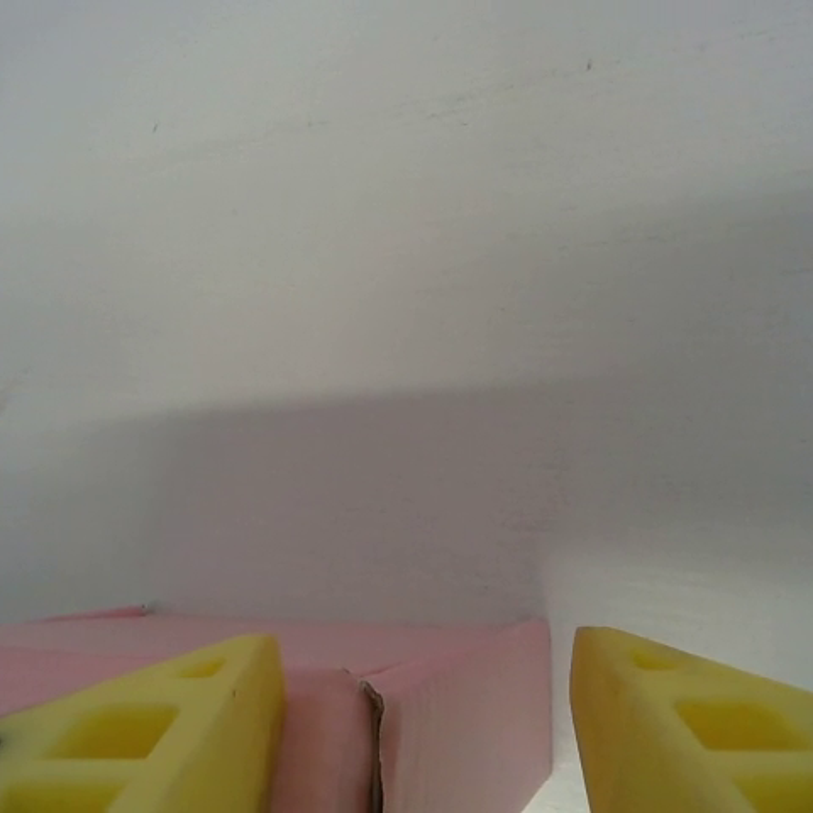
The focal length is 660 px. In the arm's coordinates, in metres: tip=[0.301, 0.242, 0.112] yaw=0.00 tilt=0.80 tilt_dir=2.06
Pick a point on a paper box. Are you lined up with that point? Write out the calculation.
Paper box: pixel (453, 712)
Spot straight below the gripper: (575, 609)
Offset right in the image ≈ -0.006 m
Offset up in the image ≈ -0.012 m
Image right, in the arm's axes = (cos(yaw), sin(yaw)) = (cos(0.00), sin(0.00)) = (1.000, 0.000)
Image up, in the arm's axes = (-sin(yaw), cos(yaw)) = (0.000, 1.000)
Move = offset right · image right + offset up · image up = -0.006 · (1.000, 0.000) + (-0.012) · (0.000, 1.000) = (-0.006, -0.012) m
Goal = tip + move = (0.301, 0.242) + (-0.006, -0.012) = (0.295, 0.230) m
Distance to move = √((-0.006)² + (-0.012)²) = 0.013 m
Lined up (within 0.02 m)? 0.013 < 0.02, so yes
